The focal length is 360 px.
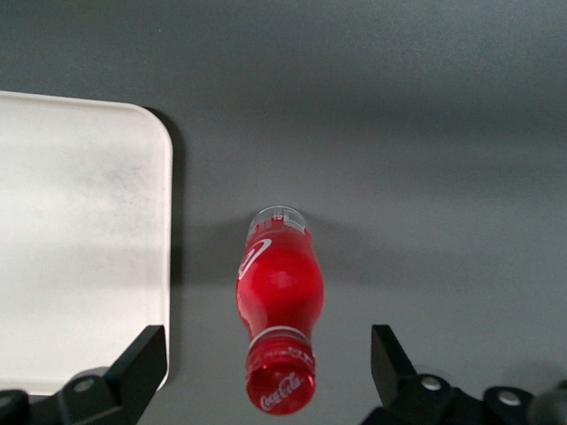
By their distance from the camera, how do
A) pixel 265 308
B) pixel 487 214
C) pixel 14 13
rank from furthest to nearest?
pixel 487 214 > pixel 14 13 > pixel 265 308

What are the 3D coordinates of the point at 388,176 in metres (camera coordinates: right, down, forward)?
(0.088, -0.030, 0.299)

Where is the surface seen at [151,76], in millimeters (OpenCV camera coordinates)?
(-100, -103, 270)

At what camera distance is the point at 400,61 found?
27.6cm

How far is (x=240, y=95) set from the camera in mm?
277

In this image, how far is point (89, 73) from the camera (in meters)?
0.267

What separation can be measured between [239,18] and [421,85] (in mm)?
150

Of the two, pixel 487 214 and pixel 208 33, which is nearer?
pixel 208 33

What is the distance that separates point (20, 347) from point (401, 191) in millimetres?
365

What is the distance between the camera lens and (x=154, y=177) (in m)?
0.289

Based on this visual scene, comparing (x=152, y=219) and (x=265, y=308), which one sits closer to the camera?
(x=265, y=308)

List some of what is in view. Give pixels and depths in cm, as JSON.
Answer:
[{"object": "coke bottle", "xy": [278, 302], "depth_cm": 17.3}]

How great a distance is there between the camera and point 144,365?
12.1cm

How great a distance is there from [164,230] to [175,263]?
0.032 meters

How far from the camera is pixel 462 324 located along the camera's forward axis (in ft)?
1.117

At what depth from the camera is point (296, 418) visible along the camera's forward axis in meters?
0.359

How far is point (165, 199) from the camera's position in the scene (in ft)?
0.959

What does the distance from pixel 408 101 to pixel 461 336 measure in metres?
0.229
